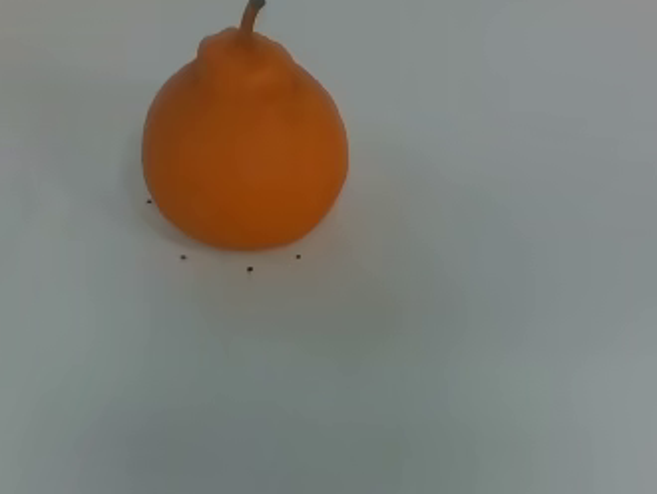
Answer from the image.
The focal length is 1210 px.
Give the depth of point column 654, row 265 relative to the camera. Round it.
0.52 m
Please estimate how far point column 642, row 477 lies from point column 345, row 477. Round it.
0.11 m
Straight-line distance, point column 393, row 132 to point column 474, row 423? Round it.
0.17 m
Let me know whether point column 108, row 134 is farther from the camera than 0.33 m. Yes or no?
Yes
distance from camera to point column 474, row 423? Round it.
0.46 m
